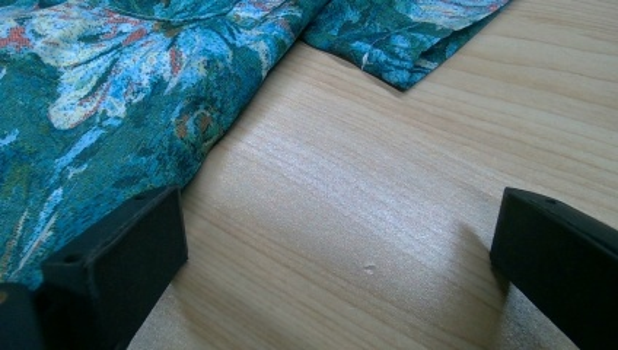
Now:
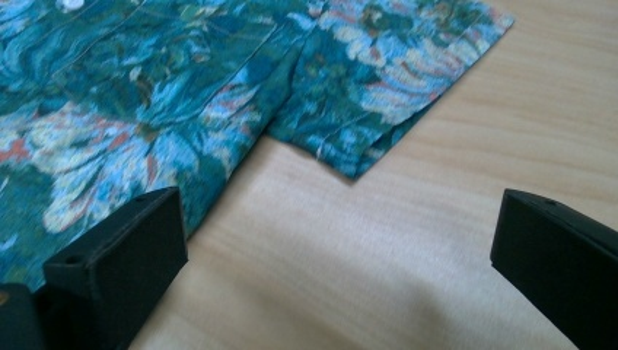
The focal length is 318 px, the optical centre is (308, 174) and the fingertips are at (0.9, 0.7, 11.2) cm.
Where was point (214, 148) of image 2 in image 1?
[249, 42]
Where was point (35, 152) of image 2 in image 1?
[38, 41]
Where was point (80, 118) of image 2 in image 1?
[89, 11]
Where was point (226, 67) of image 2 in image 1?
out of view
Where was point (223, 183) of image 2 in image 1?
[258, 81]
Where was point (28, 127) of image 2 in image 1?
[28, 15]
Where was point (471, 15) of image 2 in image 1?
out of view
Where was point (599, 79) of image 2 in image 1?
out of view
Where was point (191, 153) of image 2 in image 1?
[223, 44]
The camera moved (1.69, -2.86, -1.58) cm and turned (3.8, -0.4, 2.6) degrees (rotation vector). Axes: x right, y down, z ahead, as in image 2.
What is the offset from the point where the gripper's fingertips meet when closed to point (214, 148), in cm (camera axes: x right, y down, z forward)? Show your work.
Match in image 1: (249, 42)
Lens distortion: small
With the camera's turn undone = (249, 42) rotated by (-3.8, 0.4, -2.6) degrees = (247, 69)
Disparity in y = 69 - 148 = -79 px
Pixels from centre = 69 - 174 = -105 px
Depth = (focal length * move down - pixels from centre * move ahead) / disparity = (318 * (-2.86) - (-105) * (-1.58)) / (-79) = (-909.48 - 165.9) / (-79) = -1075.38 / (-79) = 13.6 cm
Right of the camera = (x - centre x) * depth / focal length = (214 - 308) * 13.6 / 318 = -4.0 cm
Down from the camera = (y - centre y) * depth / focal length = (148 - 174) * 13.6 / 318 = -1.1 cm
From the fingertips = (right, down, depth) - fingertips = (-4.0, -1.1, 13.6) - (0.9, 0.7, 11.2) = (-4.9, -1.8, 2.4) cm
Between the fingers? no
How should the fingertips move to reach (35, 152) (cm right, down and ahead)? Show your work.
Match in image 1: (38, 41)
Lens distortion: small
With the camera's turn undone = (38, 41) rotated by (-3.8, 0.4, -2.6) degrees = (43, 78)
Disparity in y = 78 - 152 = -74 px
Pixels from centre = 78 - 174 = -96 px
Depth = (focal length * move down - pixels from centre * move ahead) / disparity = (318 * (-2.86) - (-96) * (-1.58)) / (-74) = (-909.48 - 151.68) / (-74) = -1061.16 / (-74) = 14.3 cm
Right of the camera = (x - centre x) * depth / focal length = (35 - 308) * 14.3 / 318 = -12.3 cm
Down from the camera = (y - centre y) * depth / focal length = (152 - 174) * 14.3 / 318 = -1.0 cm
From the fingertips = (right, down, depth) - fingertips = (-12.3, -1.0, 14.3) - (0.9, 0.7, 11.2) = (-13.2, -1.7, 3.1) cm
Between the fingers? no
